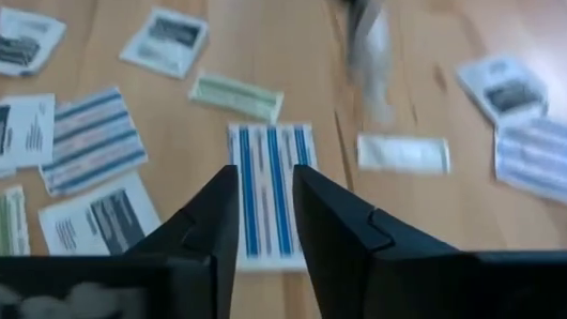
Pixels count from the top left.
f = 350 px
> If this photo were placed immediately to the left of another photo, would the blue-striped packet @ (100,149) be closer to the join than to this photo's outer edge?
no
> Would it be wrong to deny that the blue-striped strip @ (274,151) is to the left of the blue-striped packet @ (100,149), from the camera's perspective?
no
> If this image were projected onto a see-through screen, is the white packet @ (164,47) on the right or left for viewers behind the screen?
right
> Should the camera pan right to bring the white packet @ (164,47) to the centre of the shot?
no
